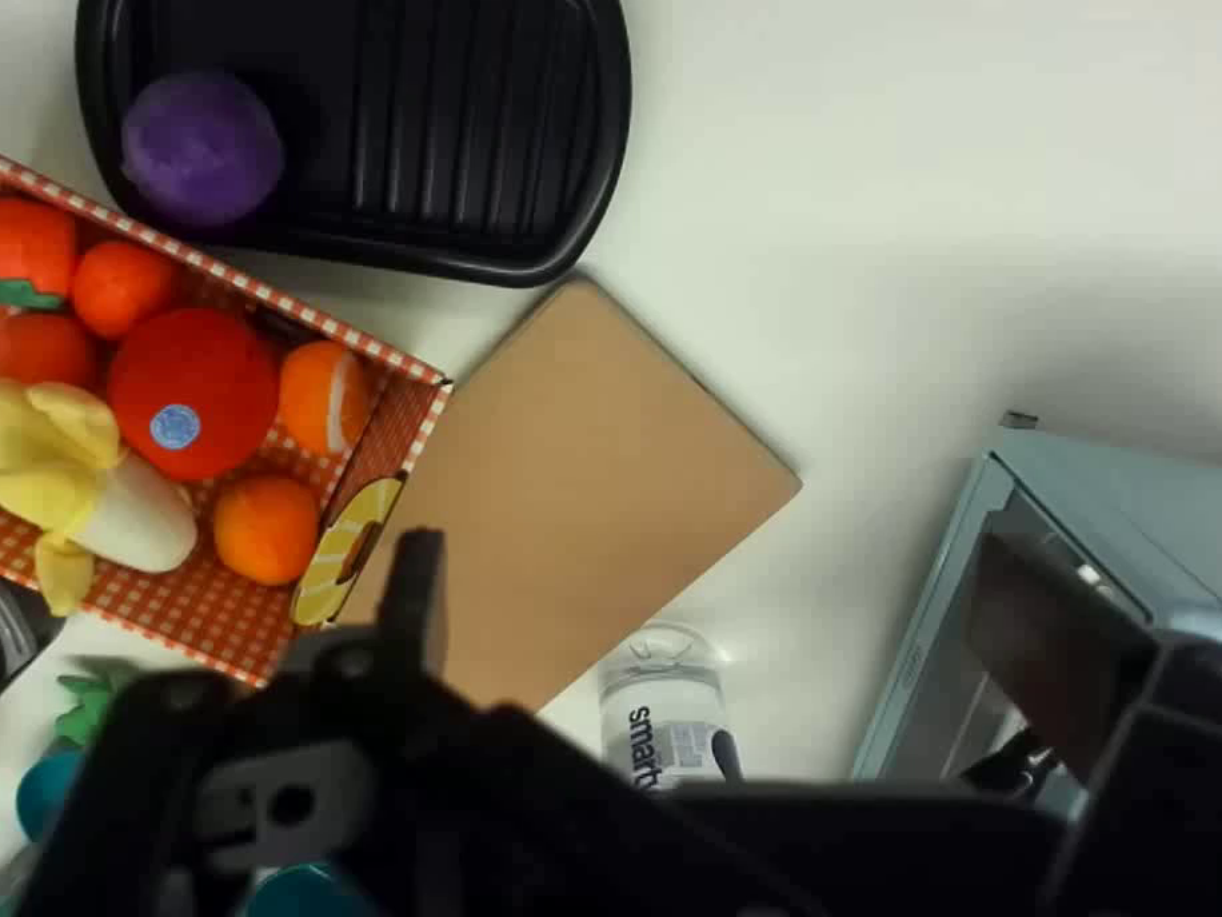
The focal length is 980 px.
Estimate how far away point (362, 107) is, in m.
0.474
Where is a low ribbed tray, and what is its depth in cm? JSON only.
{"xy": [459, 104], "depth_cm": 47.0}
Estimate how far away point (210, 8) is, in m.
0.460
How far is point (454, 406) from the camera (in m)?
0.524
